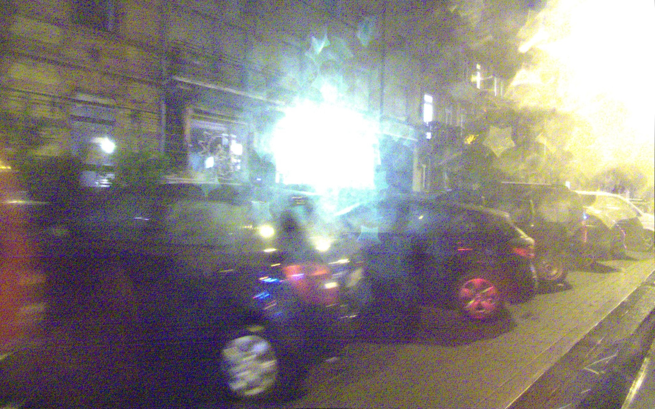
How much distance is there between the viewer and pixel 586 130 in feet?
135

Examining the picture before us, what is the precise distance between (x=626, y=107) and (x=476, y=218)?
46.3m

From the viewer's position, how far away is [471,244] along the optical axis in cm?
429

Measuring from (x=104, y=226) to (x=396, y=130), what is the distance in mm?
16266

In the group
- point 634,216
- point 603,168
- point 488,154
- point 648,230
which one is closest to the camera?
point 634,216

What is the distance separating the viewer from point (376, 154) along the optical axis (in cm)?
1681

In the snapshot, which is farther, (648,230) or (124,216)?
(648,230)

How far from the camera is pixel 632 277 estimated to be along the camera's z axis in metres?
7.08

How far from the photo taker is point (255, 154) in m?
12.4

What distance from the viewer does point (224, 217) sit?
257cm

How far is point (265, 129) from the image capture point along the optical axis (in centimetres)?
1267

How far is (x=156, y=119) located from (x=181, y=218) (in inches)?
356

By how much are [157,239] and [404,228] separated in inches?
119

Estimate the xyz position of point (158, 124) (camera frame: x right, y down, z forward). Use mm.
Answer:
(-5075, -2255, 10430)

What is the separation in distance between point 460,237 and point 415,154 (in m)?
15.1

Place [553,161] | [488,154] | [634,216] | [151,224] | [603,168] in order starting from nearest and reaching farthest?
[151,224], [634,216], [488,154], [553,161], [603,168]

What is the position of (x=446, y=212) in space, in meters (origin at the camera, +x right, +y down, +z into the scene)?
(1.66, 0.15, 4.57)

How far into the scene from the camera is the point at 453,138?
21.6 metres

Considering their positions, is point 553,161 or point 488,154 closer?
point 488,154

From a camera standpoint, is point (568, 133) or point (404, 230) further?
point (568, 133)

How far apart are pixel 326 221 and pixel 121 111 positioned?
895cm

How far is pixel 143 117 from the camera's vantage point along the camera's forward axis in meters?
10.2

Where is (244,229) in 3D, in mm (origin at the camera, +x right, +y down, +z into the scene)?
(-594, 207, 2545)
